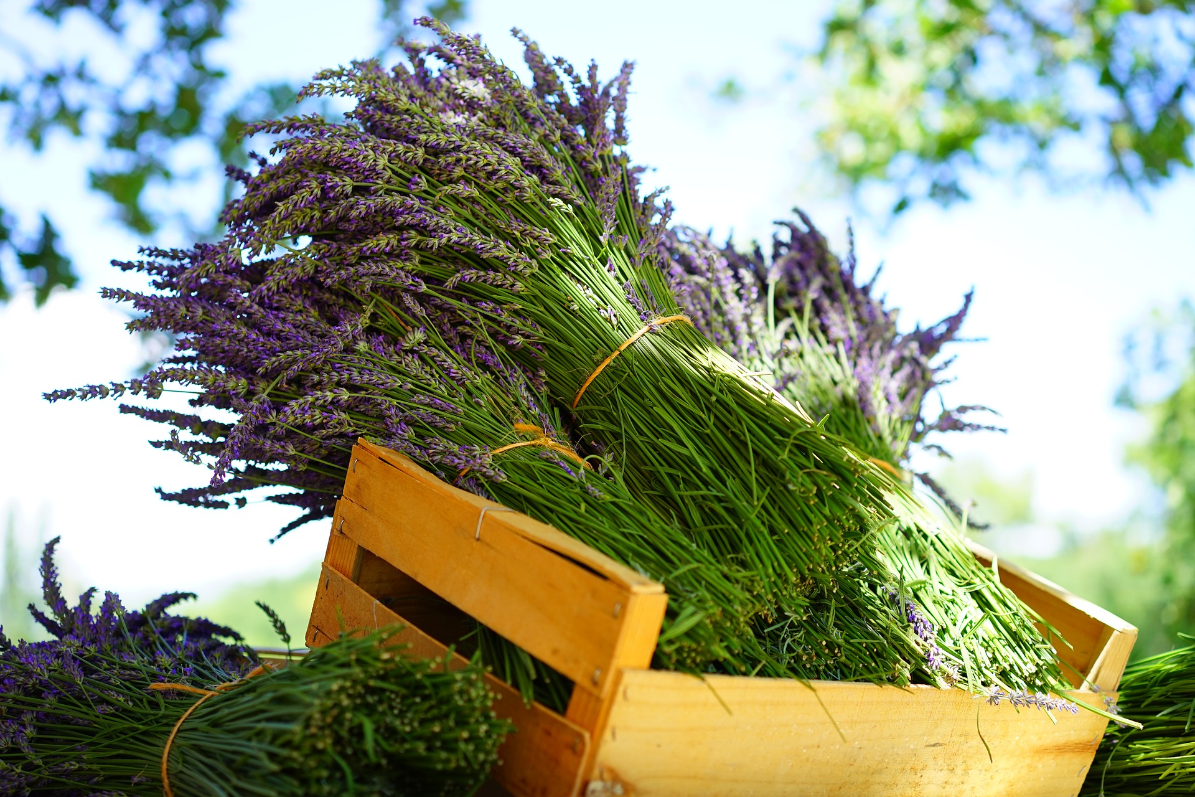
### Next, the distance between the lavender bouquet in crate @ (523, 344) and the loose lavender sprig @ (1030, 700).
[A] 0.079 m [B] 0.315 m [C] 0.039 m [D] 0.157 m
B

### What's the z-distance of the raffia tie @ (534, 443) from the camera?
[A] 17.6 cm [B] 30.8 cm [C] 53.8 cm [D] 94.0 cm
C

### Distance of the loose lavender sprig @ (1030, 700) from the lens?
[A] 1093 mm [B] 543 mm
B

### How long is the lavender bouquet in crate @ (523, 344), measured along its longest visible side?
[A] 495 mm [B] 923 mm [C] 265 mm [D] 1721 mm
A

